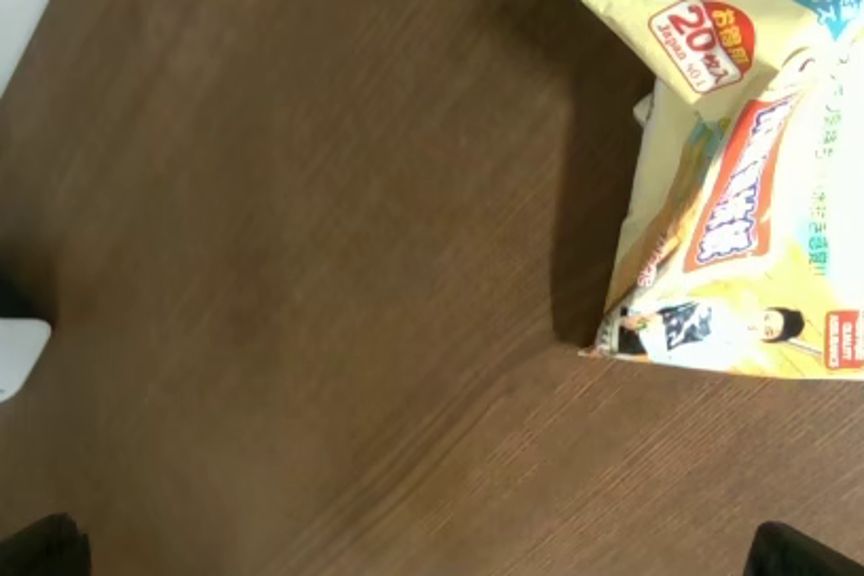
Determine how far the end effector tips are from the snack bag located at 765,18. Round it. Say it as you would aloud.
twenty-three centimetres
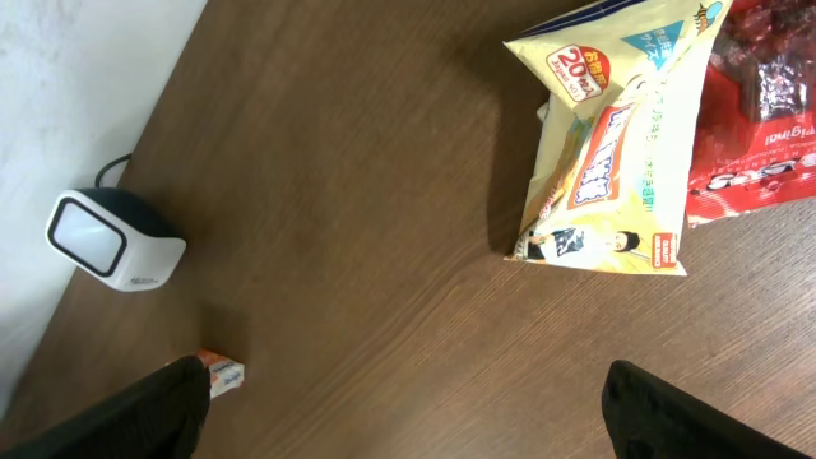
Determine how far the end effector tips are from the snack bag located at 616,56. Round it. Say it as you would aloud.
twenty-four centimetres
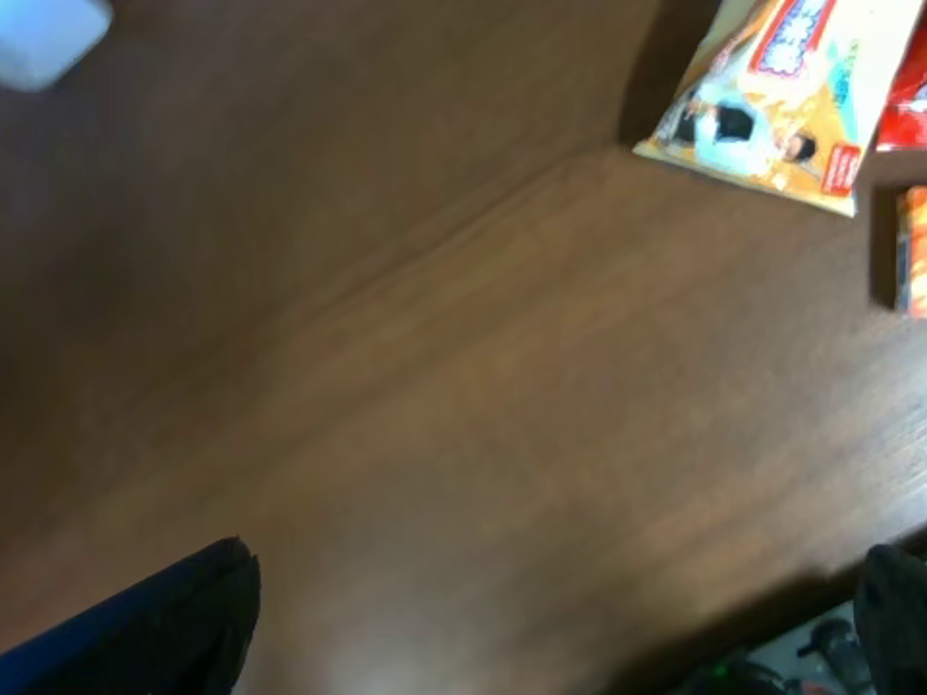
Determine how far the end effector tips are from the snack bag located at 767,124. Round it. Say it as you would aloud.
thirty-three centimetres
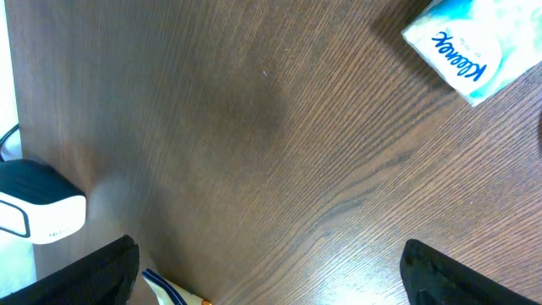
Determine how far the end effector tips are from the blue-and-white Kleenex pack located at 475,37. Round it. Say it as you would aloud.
thirteen centimetres
